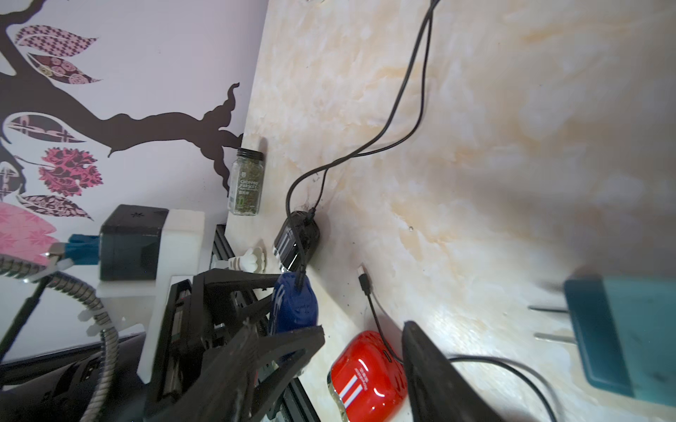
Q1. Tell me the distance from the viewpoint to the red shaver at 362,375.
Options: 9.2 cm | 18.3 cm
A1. 18.3 cm

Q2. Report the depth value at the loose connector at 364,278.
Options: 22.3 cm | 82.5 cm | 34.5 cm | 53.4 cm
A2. 22.3 cm

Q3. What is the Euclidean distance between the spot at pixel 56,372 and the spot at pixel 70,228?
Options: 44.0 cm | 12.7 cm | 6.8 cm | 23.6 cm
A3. 44.0 cm

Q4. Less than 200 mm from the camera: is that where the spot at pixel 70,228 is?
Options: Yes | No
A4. No

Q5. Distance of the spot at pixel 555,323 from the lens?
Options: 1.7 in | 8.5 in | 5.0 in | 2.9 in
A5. 5.0 in

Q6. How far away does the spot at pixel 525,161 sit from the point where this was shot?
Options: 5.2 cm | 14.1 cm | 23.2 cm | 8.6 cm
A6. 14.1 cm

